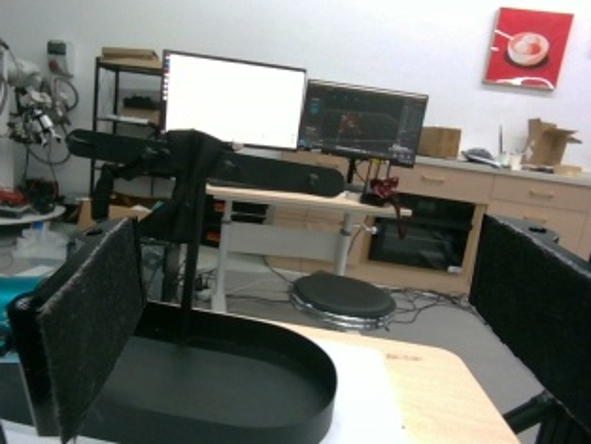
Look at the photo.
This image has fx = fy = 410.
Query: The point at (102, 427) or the point at (567, 76): which one is nearer the camera?
Result: The point at (102, 427).
Query: how much deeper in the frame is the point at (510, 114) than the point at (310, 84)
Result: Approx. 1.15 meters.
Query: Which of the point at (27, 195) and the point at (446, 418) is at the greater distance from the camera?
Result: The point at (27, 195).
Query: What depth would a depth sensor at the camera report for the point at (435, 318)?
Result: Approx. 2.36 meters.
Query: Tell me how far it is between the point at (435, 318) and the point at (310, 84).
Result: Approx. 1.45 meters.
Query: Work out how far the point at (567, 76) is from the point at (102, 427).
Result: Approx. 3.62 meters.
